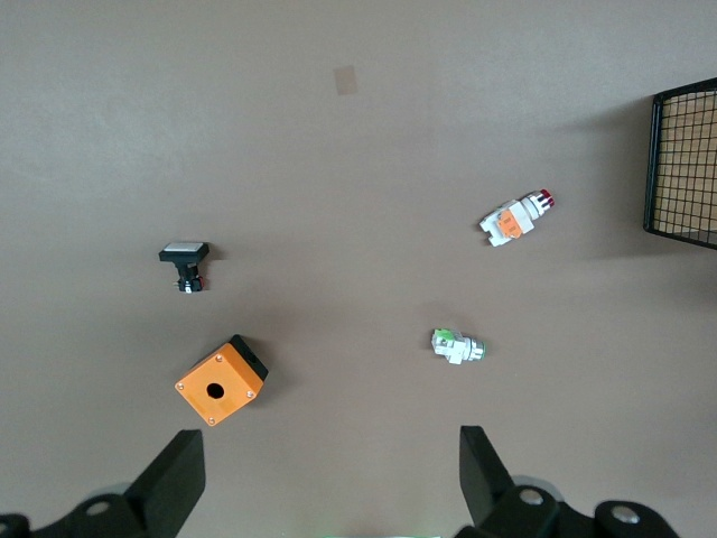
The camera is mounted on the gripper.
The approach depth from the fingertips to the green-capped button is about thirty-six centimetres.
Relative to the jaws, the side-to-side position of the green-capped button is thirteen centimetres right.
